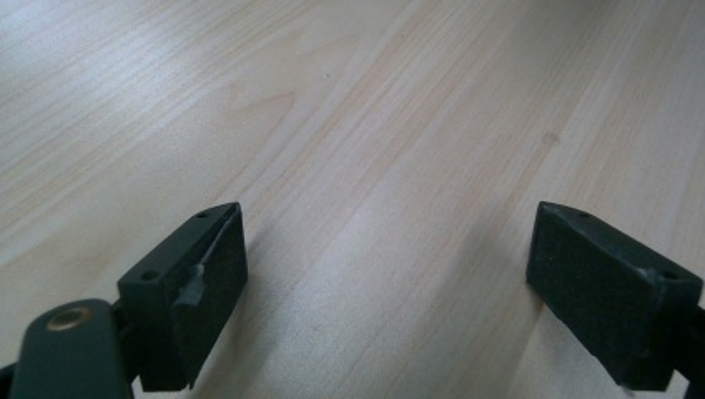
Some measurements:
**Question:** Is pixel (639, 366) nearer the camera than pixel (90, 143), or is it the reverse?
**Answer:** pixel (639, 366)

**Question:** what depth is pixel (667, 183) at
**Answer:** about 11.9 centimeters

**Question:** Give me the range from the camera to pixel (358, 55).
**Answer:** about 14.8 centimeters

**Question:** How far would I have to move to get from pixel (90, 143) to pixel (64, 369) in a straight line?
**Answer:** about 10.5 centimeters

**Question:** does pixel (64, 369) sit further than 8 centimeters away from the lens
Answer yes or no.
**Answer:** no

